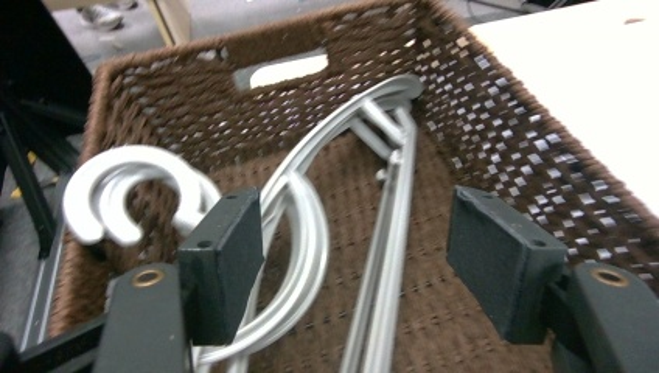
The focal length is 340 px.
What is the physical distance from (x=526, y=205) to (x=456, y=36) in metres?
0.130

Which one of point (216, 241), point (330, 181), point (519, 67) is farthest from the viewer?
point (519, 67)

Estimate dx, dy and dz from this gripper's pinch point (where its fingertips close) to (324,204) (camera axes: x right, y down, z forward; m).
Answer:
(-0.014, 0.008, 0.182)

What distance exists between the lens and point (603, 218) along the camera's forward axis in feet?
0.536

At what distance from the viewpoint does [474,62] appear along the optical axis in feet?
0.764

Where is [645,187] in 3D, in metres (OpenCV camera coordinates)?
(0.280, 0.000, 0.296)

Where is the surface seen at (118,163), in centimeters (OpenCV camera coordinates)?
(-11.5, -1.3, 18.3)

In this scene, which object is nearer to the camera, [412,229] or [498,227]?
[498,227]

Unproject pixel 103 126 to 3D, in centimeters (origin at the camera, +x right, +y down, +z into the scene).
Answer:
(-14.6, -3.9, 21.6)

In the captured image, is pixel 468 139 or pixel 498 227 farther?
pixel 468 139

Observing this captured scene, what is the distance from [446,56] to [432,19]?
33mm

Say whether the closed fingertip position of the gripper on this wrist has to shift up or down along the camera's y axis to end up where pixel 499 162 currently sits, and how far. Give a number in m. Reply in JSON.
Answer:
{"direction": "up", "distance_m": 0.025}

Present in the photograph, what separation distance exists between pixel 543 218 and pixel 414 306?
10.3 cm

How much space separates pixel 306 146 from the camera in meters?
0.262

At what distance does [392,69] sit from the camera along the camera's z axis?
1.044ft

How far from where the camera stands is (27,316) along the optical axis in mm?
940

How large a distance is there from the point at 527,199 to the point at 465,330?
9.7 centimetres

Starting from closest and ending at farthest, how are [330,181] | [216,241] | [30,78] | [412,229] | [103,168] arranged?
[216,241], [103,168], [412,229], [330,181], [30,78]

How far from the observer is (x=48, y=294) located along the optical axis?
3.208ft

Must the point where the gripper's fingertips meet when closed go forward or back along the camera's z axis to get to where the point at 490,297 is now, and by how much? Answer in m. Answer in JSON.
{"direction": "back", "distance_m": 0.030}

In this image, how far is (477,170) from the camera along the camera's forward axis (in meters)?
0.266

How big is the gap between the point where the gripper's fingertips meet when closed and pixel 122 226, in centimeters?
12.9

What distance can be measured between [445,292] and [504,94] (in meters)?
0.142

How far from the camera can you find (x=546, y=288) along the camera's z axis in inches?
2.80

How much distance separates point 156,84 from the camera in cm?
26.1

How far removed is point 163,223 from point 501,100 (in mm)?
254
